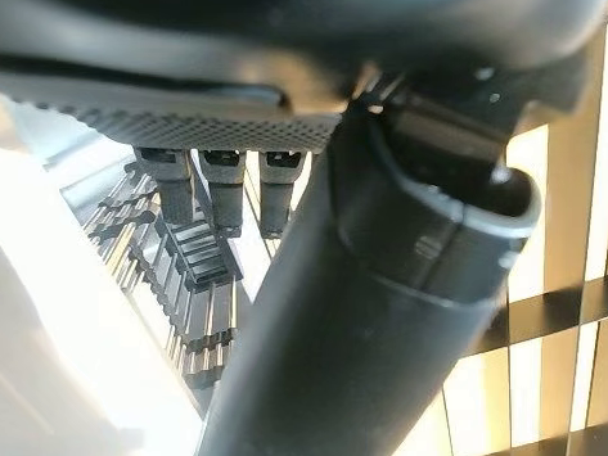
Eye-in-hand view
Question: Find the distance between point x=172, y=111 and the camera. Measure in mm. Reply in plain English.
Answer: Maybe 66 mm.

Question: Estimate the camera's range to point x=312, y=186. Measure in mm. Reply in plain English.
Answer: Roughly 64 mm from the viewpoint.

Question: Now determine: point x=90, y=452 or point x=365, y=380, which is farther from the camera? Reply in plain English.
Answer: The farther one is point x=90, y=452.

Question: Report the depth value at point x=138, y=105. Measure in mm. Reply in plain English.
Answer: The depth is 63 mm.

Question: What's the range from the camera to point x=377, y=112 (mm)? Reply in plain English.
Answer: The depth is 59 mm.

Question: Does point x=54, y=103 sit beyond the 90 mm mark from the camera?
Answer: No

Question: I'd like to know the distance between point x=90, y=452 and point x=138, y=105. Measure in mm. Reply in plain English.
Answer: My estimate is 115 mm.

